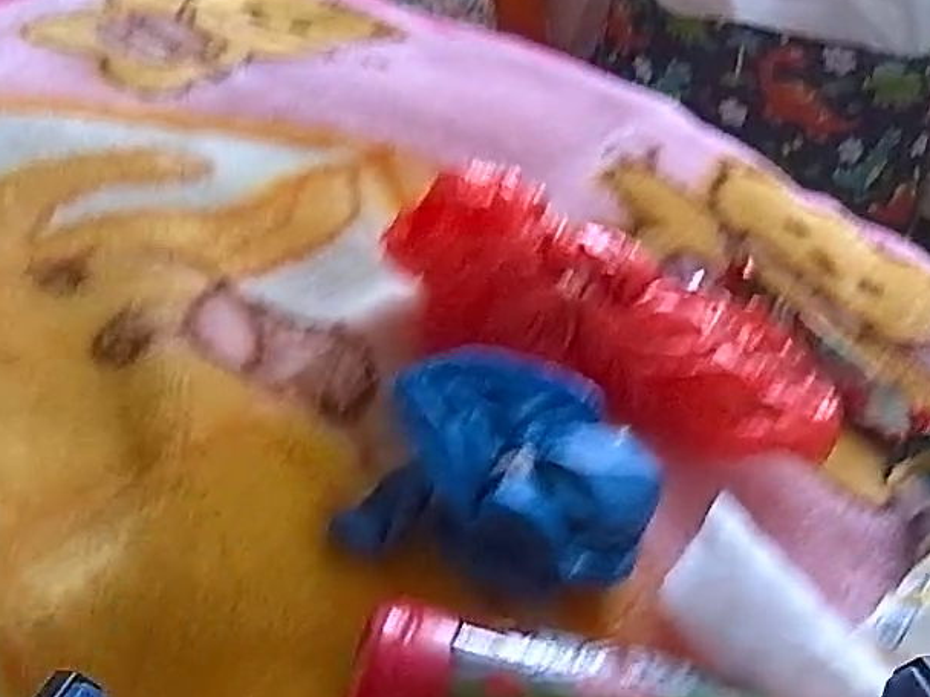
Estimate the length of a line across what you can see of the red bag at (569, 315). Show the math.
Physical span ≈ 15.0 cm
Edges: (397, 218), (822, 458)
Apparent span = √((822 - 397)² + (458 - 218)²) = 488 px
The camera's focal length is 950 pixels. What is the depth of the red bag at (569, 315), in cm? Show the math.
Depth = focal length · physical span / apparent span = 950 · 15.0 / 488 = 29.2 cm
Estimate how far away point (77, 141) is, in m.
0.380
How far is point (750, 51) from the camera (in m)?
1.101
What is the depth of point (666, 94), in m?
1.226
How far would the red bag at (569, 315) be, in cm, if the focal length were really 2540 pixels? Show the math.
Depth = focal length · physical span / apparent span = 2540 · 15.0 / 488 = 78.1 cm
